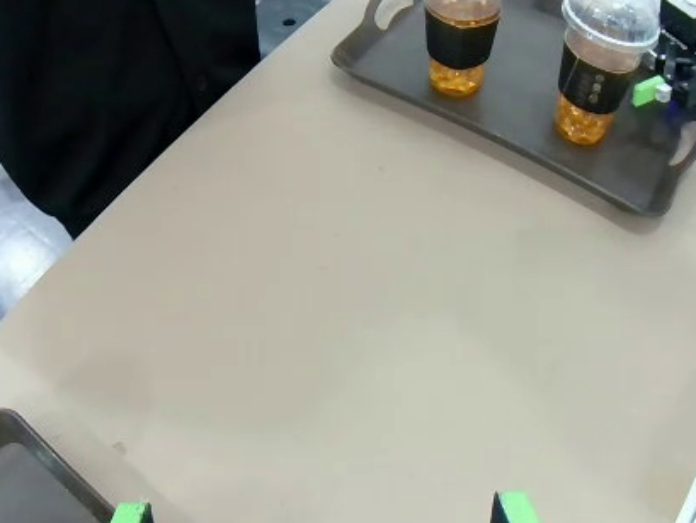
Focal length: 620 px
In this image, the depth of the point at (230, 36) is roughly 26.4 inches.
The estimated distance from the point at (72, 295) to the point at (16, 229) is 52.4 inches.
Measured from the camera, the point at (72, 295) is 21.2 inches away.
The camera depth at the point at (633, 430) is 18.0 inches.
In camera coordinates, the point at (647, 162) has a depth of 23.5 inches.
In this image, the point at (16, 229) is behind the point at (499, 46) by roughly 37.6 inches.
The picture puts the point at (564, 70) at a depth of 21.9 inches.
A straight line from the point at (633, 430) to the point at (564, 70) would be 13.2 inches long.
